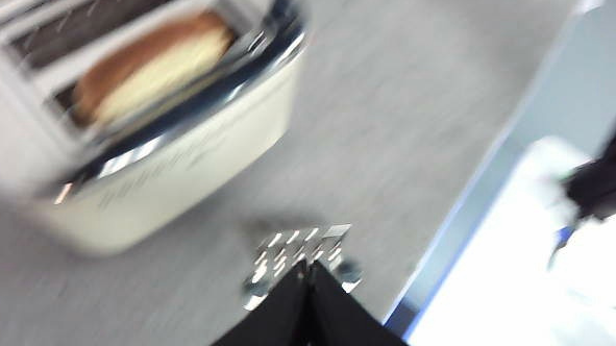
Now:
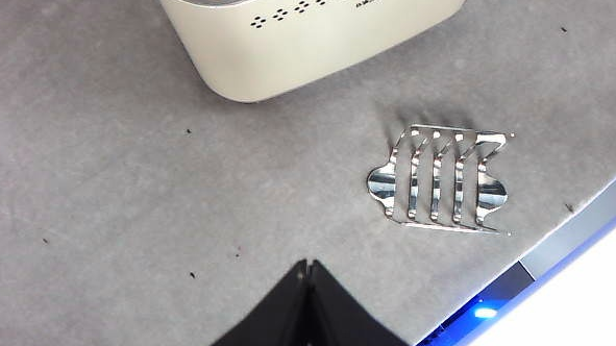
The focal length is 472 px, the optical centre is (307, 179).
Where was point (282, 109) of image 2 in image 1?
[154, 246]
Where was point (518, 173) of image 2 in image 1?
[365, 251]
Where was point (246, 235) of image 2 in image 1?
out of view
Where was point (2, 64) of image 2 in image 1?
out of view
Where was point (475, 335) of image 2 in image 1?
out of view
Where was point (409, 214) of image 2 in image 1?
hidden
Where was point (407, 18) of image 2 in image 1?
[240, 154]
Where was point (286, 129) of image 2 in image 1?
[160, 263]
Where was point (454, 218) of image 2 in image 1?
hidden
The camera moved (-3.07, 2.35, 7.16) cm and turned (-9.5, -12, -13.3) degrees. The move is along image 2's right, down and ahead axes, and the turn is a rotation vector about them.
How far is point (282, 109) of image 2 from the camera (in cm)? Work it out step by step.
In image 1: (154, 246)
Lens distortion: small
With the camera's turn undone = (154, 246) rotated by (9.5, 12, 13.3) degrees = (256, 142)
Disparity in y = 142 − 109 = 33 px
Pixels from centre = 142 − 179 = -37 px
Depth = (focal length × move down − pixels from centre × move ahead) / disparity = (472 × 2.35 − (-37) × 7.16) / 33 = (1109.2 − (-264.92)) / 33 = 1374.12 / 33 = 41.6 cm
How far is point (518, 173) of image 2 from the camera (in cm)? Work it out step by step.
In image 1: (365, 251)
Lens distortion: small
With the camera's turn undone = (365, 251) rotated by (9.5, 12, 13.3) degrees = (457, 198)
Disparity in x = 457 − 518 = -61 px
Pixels from centre = 457 − 307 = 150 px
Depth = (focal length × move right − pixels from centre × move ahead) / disparity = (472 × (-3.07) − 150 × 7.16) / (-61) = (-1449.04 − 1074) / (-61) = -2523.04 / (-61) = 41.4 cm
